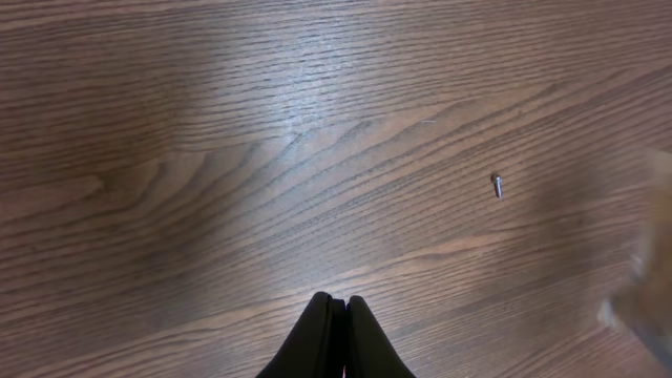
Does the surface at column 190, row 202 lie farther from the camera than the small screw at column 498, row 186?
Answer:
nope
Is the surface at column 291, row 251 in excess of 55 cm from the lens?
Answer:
nope
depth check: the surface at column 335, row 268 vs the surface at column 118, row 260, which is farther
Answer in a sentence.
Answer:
The surface at column 335, row 268 is the more distant one.
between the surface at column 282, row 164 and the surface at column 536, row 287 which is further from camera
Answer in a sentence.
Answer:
The surface at column 536, row 287 is the farther one.
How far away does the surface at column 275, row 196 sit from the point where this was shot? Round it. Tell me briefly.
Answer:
Depth: 25 cm.
